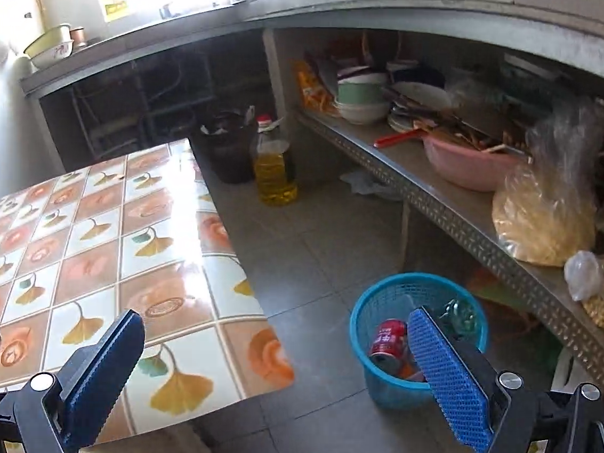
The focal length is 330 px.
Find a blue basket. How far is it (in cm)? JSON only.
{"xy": [397, 294], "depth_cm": 61.8}
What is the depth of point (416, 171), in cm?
63.1
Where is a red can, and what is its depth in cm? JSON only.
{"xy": [388, 352], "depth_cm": 50.0}
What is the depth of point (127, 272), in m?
0.34
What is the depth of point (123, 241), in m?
0.39
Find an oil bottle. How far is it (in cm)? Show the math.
Location: (273, 160)
Endpoints: (265, 115), (280, 205)
Apparent size = √((280 − 265)² + (205 − 115)²) = 91 px
True size ≈ 35.0 cm
Depth = focal length × true size ÷ apparent size = 330 × 35.0 ÷ 91 = 126.9 cm
